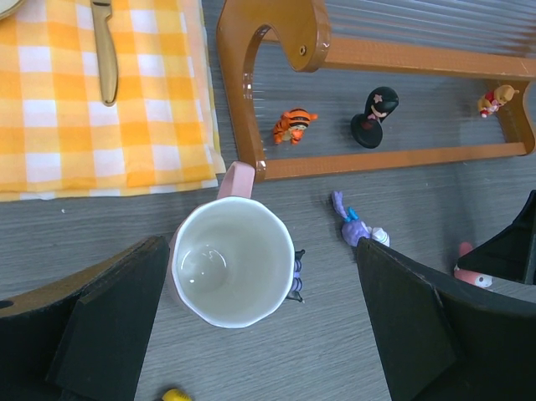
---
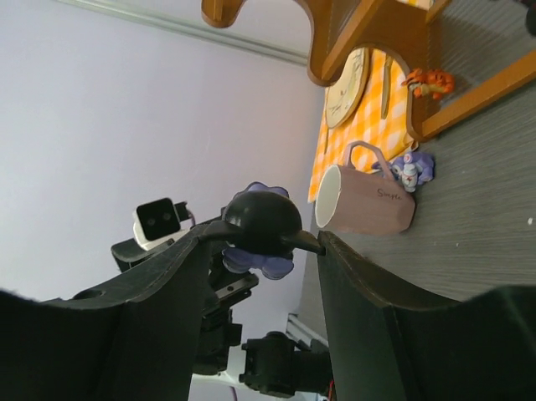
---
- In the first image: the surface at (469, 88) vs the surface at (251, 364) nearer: the surface at (251, 364)
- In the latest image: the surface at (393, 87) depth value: 526 mm
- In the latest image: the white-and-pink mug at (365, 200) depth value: 388 mm
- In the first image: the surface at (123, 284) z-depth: 101 mm
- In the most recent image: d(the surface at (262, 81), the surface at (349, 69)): 294 mm
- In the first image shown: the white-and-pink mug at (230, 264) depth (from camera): 302 mm
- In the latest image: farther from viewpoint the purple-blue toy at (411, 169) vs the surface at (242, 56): the surface at (242, 56)
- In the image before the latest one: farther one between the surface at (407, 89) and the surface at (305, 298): the surface at (407, 89)
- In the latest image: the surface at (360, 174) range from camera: 401 mm
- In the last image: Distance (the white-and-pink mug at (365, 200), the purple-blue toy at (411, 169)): 66 mm
